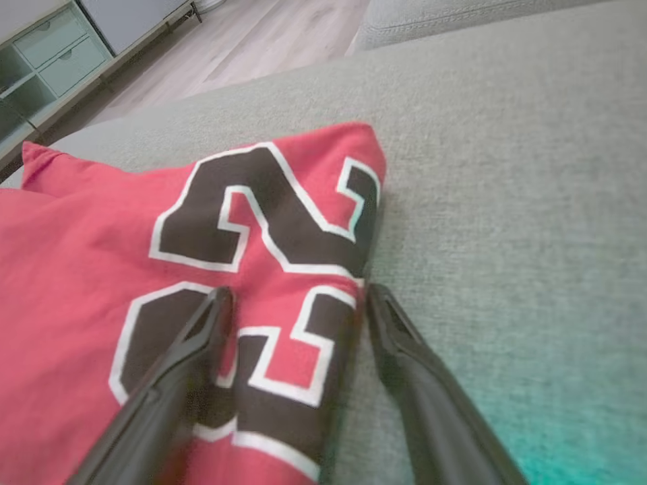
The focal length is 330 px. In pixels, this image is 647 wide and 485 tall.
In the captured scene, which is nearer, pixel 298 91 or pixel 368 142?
pixel 368 142

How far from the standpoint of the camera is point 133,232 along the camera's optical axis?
4.05 inches

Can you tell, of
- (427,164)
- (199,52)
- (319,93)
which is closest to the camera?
(427,164)

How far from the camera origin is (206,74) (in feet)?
5.259

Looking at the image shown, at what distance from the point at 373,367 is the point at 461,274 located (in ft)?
0.118

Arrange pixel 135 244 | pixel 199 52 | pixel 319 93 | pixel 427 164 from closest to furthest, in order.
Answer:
1. pixel 135 244
2. pixel 427 164
3. pixel 319 93
4. pixel 199 52

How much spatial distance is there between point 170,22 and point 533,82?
2.737 meters

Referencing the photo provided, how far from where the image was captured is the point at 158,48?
7.731 feet

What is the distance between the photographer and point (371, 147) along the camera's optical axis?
0.381ft

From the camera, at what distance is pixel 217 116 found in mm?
235

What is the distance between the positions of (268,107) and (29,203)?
0.467ft

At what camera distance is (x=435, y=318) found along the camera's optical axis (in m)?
0.090

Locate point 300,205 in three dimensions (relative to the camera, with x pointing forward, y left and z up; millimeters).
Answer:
(103, 7, 11)

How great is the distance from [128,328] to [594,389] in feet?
0.375

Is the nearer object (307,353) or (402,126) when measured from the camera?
(307,353)

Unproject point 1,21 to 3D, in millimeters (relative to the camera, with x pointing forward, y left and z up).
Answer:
(1427, 1493, 1037)

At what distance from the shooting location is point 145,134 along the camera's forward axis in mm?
264

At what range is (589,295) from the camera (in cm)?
8.3

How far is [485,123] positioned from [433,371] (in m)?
0.105

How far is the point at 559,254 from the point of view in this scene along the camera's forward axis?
0.301 feet

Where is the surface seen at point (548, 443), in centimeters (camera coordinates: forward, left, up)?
(6.7, -4.6, -4.1)

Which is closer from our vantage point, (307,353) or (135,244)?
(307,353)

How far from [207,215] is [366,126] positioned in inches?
2.39
